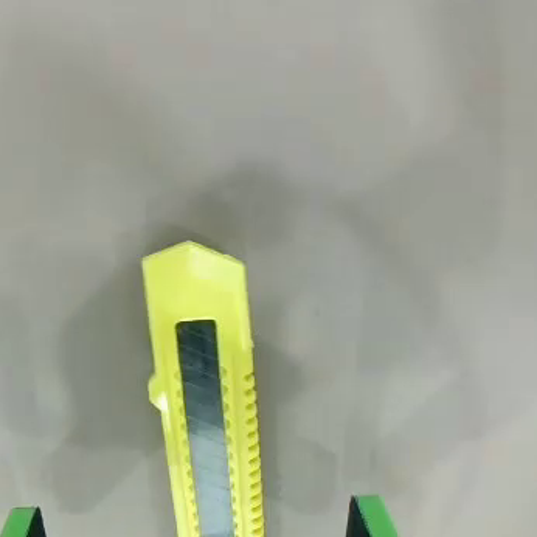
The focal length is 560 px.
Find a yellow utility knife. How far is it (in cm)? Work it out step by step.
Pixel: (202, 387)
Opposite edges: (166, 456), (258, 453)
Span in the image = sqrt((258 - 166)**2 + (456 - 453)**2) = 92 px
Physical span ~ 2.4 cm
Distance = focal length * physical span / span in the image = 560 * 2.4 / 92 = 14.6 cm
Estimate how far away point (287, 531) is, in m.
0.164
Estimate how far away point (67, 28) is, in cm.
11.0
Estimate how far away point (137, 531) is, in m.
0.164
